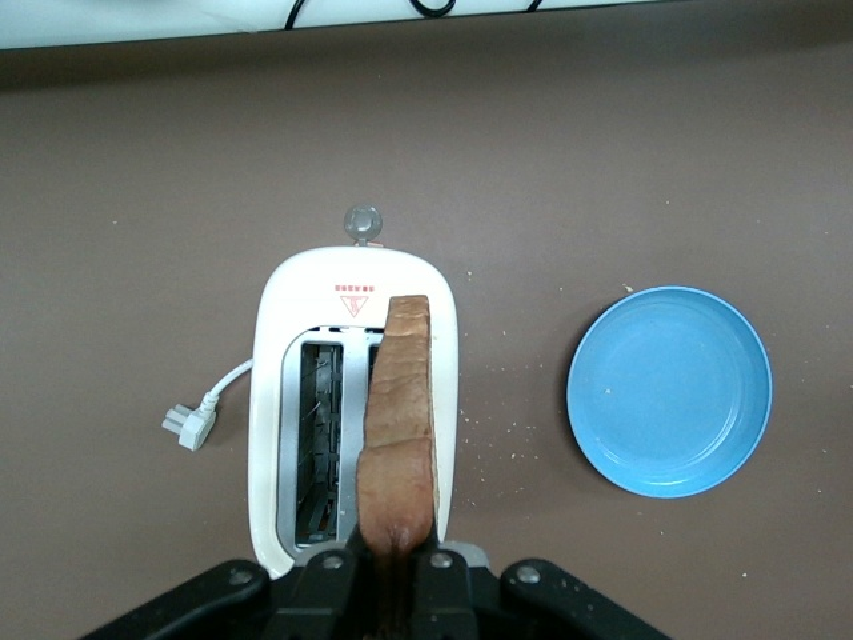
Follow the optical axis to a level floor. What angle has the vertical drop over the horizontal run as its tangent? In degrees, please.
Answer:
86
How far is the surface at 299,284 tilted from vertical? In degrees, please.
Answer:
81
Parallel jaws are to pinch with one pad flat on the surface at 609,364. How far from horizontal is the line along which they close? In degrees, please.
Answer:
84
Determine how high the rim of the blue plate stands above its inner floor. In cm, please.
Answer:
1.9
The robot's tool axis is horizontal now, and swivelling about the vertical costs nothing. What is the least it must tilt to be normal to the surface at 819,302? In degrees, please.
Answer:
90
